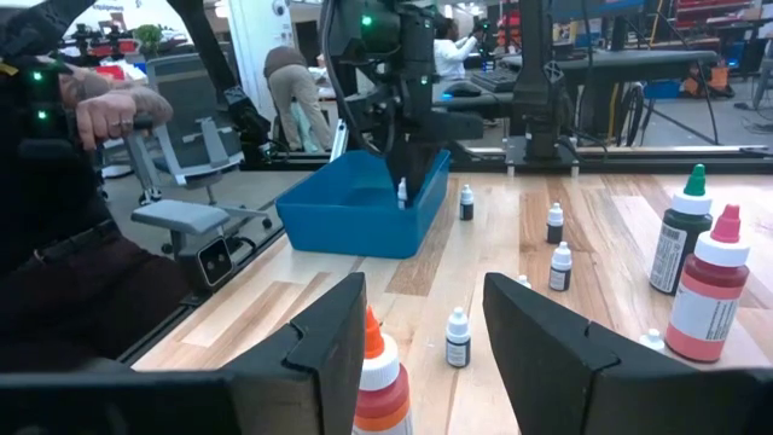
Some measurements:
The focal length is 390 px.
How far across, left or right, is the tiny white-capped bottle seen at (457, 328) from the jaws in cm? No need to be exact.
4 centimeters to the right
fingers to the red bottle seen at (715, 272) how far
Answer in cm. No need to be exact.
26 centimeters
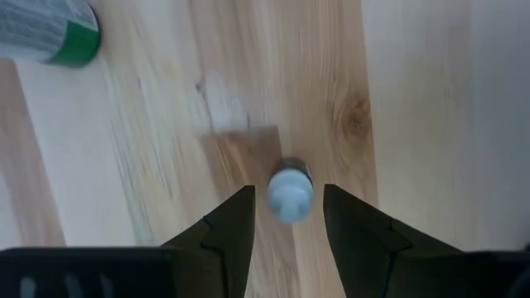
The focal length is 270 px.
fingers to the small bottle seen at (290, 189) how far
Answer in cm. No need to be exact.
1 centimeter
